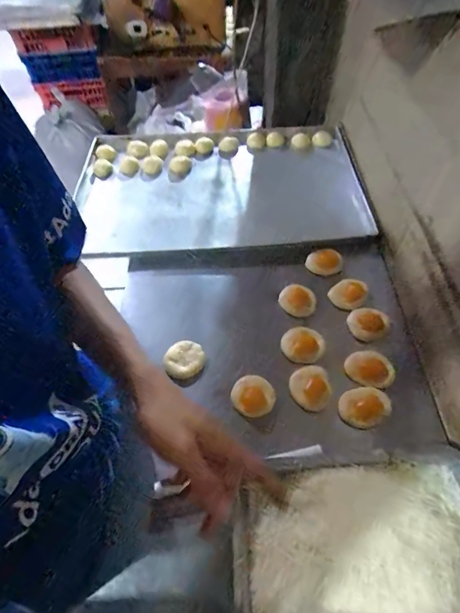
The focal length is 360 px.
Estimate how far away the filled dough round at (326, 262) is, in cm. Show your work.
Edge pixels: (304, 262), (343, 262)
True size ≈ 8.1 cm
Size in pixels = 343 - 304 = 39 px
Distance from the camera = focal length × true size / size in pixels = 360 × 8.1 / 39 = 74.8 cm
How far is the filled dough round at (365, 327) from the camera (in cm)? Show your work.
Edge pixels: (347, 325), (390, 325)
True size ≈ 8.2 cm
Size in pixels = 390 - 347 = 43 px
Distance from the camera = focal length × true size / size in pixels = 360 × 8.2 / 43 = 68.7 cm
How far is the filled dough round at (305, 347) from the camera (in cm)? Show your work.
Edge pixels: (280, 345), (325, 345)
True size ≈ 8.2 cm
Size in pixels = 325 - 280 = 45 px
Distance from the camera = focal length × true size / size in pixels = 360 × 8.2 / 45 = 65.6 cm
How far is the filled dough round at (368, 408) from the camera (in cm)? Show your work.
Edge pixels: (337, 408), (391, 408)
True size ≈ 8.9 cm
Size in pixels = 391 - 337 = 54 px
Distance from the camera = focal length × true size / size in pixels = 360 × 8.9 / 54 = 59.3 cm
